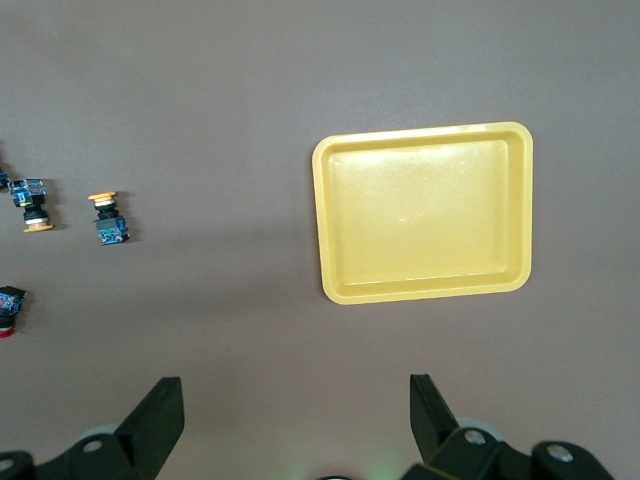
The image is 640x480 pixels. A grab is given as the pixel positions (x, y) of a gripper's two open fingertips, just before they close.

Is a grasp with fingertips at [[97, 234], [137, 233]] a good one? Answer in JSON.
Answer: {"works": true}

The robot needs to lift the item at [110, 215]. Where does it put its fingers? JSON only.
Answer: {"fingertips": [[91, 203], [139, 230]]}

